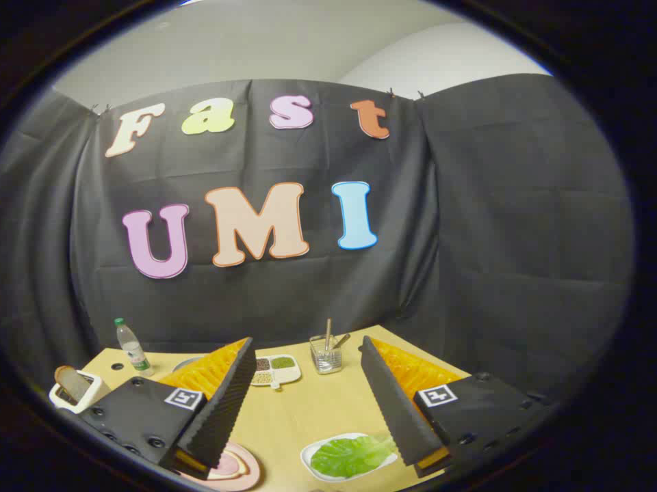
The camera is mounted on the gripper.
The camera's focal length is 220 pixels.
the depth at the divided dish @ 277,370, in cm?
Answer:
53.4 cm
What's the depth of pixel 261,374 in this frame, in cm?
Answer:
50.0 cm
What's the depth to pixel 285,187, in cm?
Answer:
72.5 cm
